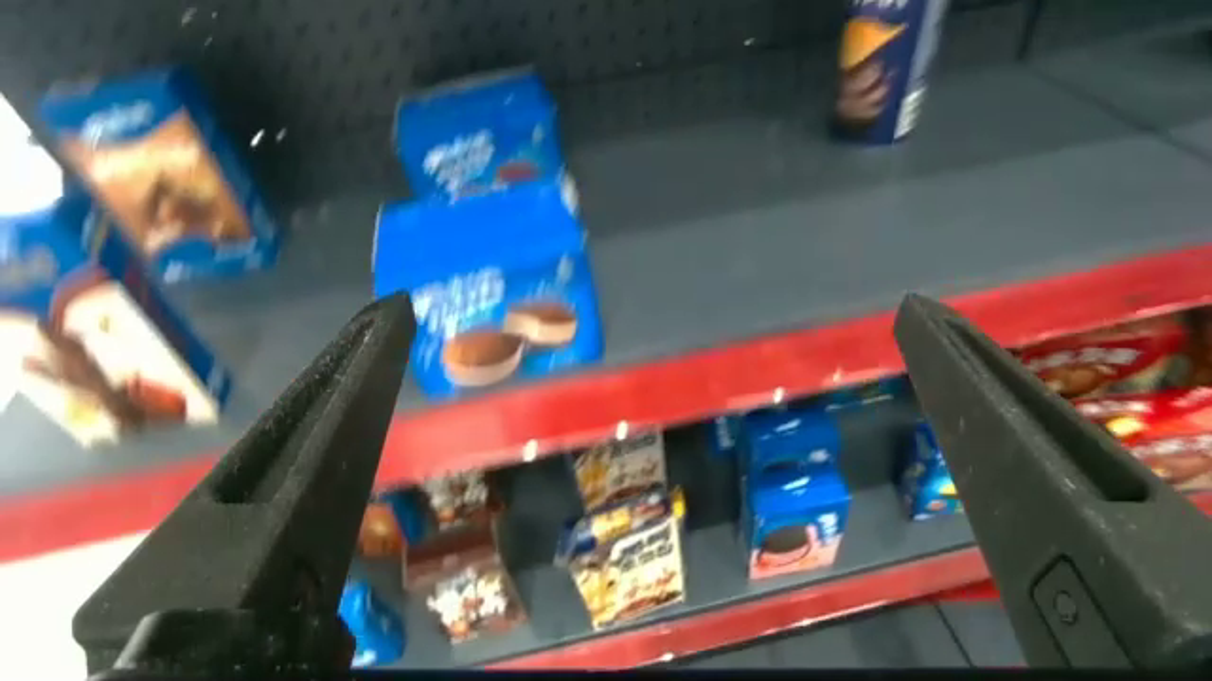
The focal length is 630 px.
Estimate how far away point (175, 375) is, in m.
0.353
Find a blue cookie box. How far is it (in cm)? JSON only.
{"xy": [478, 123], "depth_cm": 41.6}
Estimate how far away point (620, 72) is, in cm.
53.5
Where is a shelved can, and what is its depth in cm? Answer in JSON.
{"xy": [885, 82], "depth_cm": 46.6}
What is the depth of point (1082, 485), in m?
0.079
